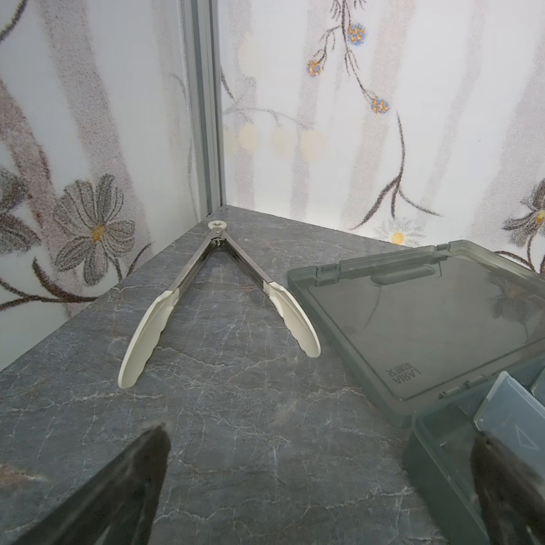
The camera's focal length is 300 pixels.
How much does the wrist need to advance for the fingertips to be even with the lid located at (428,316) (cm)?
20.9 centimeters

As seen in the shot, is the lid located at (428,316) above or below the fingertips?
above

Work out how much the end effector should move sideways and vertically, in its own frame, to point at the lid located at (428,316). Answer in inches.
right: 4.8 inches, then down: 4.0 inches

